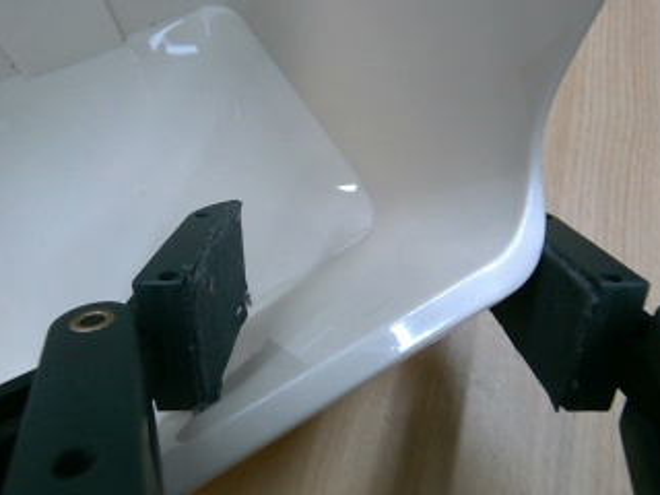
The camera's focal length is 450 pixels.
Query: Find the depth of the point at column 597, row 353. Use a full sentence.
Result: The distance from the camera to the point at column 597, row 353 is 2.9 inches.
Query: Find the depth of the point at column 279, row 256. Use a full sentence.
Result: The distance from the camera to the point at column 279, row 256 is 5.9 inches.
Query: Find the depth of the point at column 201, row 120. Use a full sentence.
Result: The distance from the camera to the point at column 201, row 120 is 6.9 inches.
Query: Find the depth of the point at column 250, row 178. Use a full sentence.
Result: The distance from the camera to the point at column 250, row 178 is 6.5 inches.
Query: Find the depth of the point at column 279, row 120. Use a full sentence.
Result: The distance from the camera to the point at column 279, row 120 is 6.8 inches.
